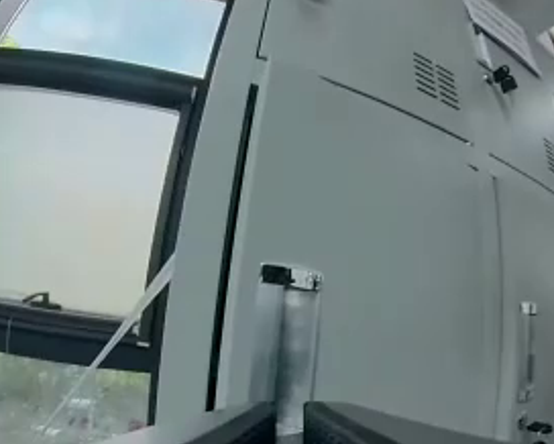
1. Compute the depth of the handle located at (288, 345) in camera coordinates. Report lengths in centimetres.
Approx. 16.4 centimetres
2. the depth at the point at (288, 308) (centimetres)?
Approx. 17.0 centimetres
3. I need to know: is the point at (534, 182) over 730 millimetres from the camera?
No
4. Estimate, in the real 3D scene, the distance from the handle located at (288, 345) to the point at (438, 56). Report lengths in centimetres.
Approx. 39.0 centimetres
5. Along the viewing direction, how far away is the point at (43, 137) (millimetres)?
Approx. 912 millimetres
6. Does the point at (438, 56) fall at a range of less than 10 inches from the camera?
No
